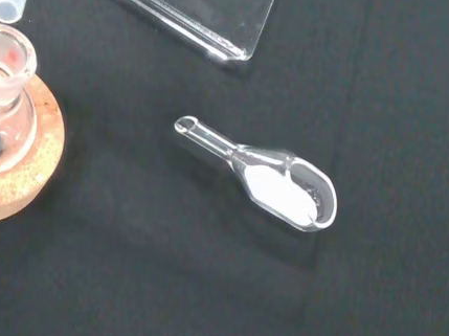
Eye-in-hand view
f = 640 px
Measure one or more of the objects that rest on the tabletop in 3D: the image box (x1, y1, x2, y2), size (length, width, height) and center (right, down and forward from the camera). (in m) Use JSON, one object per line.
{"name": "glass weighing funnel", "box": [175, 116, 337, 232], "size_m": [0.105, 0.030, 0.025], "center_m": [0.018, 0.001, 0.366]}

